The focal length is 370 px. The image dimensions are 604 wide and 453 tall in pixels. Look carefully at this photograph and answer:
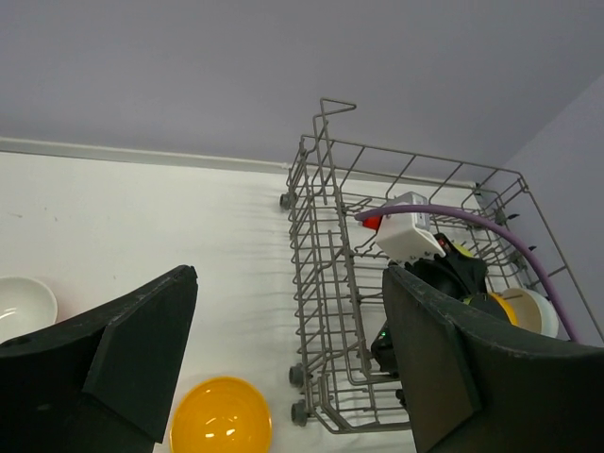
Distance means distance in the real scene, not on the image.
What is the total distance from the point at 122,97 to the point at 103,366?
2.142 feet

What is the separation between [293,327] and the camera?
1.999ft

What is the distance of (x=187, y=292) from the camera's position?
0.453ft

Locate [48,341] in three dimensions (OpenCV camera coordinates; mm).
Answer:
(-52, 22, 74)

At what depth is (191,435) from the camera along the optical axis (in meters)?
0.456

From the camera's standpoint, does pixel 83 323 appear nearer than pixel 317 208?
Yes

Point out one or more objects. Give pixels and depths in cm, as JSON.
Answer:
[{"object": "orange-yellow bowl", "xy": [222, 417], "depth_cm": 48.0}, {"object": "rack", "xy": [321, 284], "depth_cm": 64.7}, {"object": "white bowl", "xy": [24, 304], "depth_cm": 49.1}]

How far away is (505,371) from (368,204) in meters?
0.744

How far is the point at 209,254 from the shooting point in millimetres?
637

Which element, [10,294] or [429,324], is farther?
[10,294]

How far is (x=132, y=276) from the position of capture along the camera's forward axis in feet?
1.893

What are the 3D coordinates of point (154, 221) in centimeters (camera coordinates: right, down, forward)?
(-26.2, -1.8, 64.1)

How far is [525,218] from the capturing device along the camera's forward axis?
870 millimetres

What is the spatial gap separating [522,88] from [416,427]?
0.812 metres

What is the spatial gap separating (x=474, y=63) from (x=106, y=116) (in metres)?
0.665

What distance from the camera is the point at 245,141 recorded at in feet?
2.433

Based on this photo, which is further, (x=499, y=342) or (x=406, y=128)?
(x=406, y=128)

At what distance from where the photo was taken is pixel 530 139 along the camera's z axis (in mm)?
861
